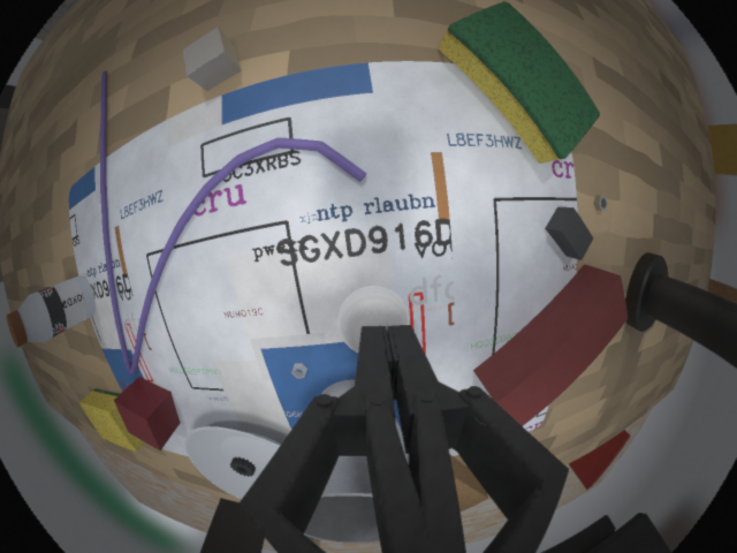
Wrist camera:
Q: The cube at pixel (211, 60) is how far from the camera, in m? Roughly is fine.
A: 0.09
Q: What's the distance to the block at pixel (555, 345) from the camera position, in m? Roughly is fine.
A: 0.13
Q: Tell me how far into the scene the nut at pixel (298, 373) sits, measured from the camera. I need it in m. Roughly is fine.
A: 0.17
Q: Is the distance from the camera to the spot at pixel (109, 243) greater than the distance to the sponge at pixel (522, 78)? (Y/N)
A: Y
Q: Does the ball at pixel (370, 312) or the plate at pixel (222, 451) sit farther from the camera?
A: plate
